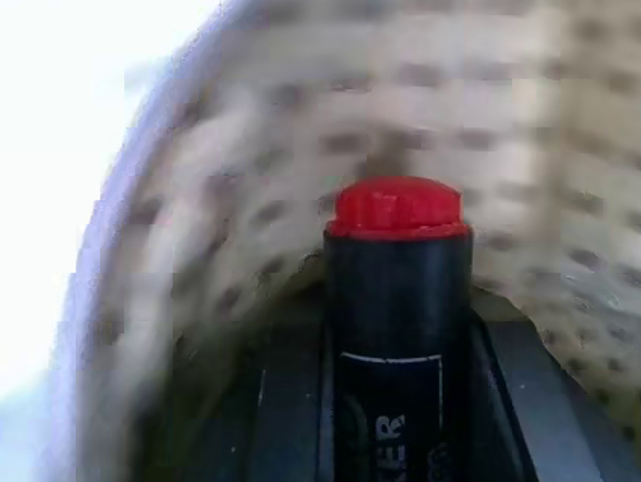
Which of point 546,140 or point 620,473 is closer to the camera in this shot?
point 620,473

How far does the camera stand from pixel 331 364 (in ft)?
0.236

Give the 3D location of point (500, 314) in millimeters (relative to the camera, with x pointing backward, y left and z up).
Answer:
(-80, -25, -10)

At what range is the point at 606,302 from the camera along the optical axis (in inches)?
4.01

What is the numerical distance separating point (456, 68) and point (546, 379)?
4.2 centimetres

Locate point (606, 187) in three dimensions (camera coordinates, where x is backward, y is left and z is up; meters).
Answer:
(-0.089, -0.044, 0.008)

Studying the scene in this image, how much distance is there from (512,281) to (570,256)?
1.2 centimetres

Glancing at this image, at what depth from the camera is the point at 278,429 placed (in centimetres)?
6.3

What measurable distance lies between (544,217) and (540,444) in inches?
1.87

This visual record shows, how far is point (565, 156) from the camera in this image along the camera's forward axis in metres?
0.090

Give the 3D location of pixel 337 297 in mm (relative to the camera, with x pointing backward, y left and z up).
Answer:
(-78, -2, -8)

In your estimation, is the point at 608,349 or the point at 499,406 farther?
the point at 608,349

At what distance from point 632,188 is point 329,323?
50 mm

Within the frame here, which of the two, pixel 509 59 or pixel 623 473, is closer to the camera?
pixel 623 473

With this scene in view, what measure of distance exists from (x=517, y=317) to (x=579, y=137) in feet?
0.098

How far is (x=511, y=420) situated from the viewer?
0.064m

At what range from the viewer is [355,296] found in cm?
7.6

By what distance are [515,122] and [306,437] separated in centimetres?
5.5

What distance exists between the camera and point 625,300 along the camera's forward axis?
0.324ft

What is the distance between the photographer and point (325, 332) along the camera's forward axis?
77 mm

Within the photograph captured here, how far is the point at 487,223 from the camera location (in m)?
0.099
